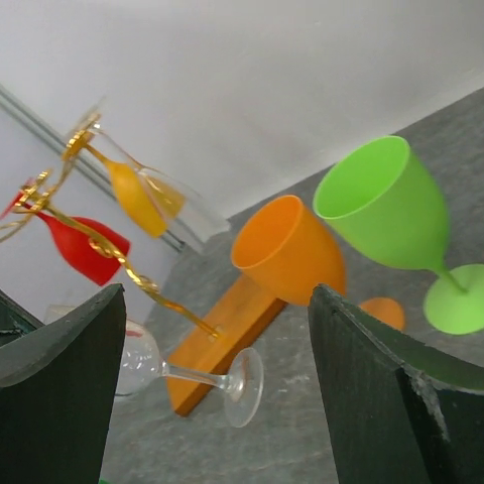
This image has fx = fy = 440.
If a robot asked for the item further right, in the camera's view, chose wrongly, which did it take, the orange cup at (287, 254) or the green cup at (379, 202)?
the orange cup

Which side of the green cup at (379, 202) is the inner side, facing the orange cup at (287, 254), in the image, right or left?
left

